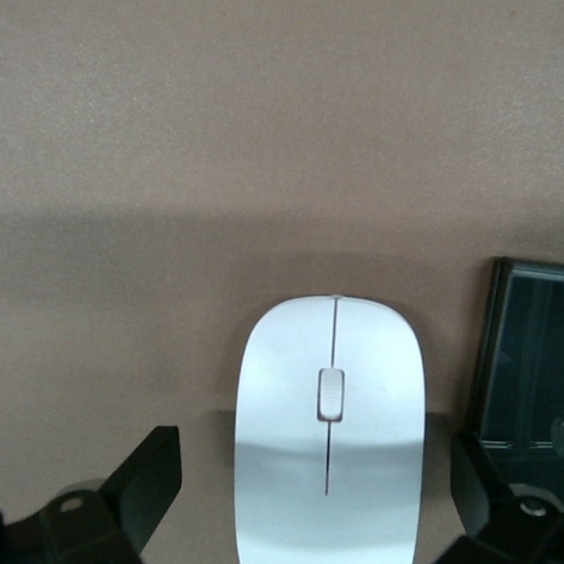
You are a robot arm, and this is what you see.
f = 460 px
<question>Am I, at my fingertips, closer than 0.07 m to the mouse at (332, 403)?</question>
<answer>Yes.</answer>
